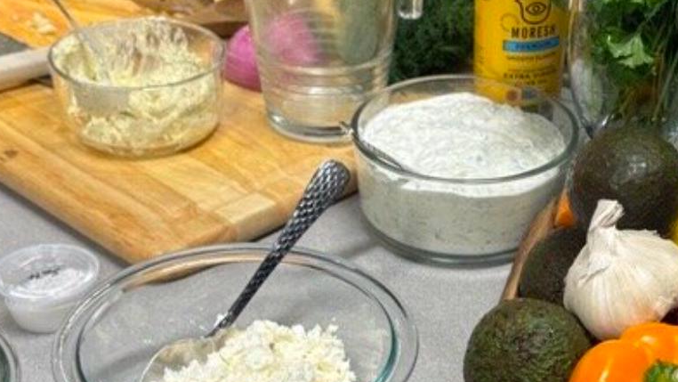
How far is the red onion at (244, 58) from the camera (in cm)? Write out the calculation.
Edges: (244, 25), (252, 91)
Real size ≈ 7.6 cm
Apparent size = √((252 - 244)² + (91 - 25)²) = 66 px
Focal length ≈ 1200 px
Depth = focal length · real size / apparent size = 1200 · 7.6 / 66 = 138.2 cm
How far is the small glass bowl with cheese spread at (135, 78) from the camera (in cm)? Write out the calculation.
Edges: (51, 80), (223, 80)
Real size ≈ 17.6 cm
Apparent size = 223 - 51 = 172 px
Depth = focal length · real size / apparent size = 1200 · 17.6 / 172 = 122.8 cm
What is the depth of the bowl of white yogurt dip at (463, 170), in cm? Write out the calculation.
Edges: (350, 135), (577, 135)
Real size ≈ 20.6 cm
Apparent size = 577 - 350 = 227 px
Depth = focal length · real size / apparent size = 1200 · 20.6 / 227 = 108.9 cm
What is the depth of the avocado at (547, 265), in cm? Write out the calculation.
Edges: (565, 227), (537, 300)
Real size ≈ 5.8 cm
Apparent size = √((565 - 537)² + (300 - 227)²) = 78 px
Depth = focal length · real size / apparent size = 1200 · 5.8 / 78 = 89.2 cm
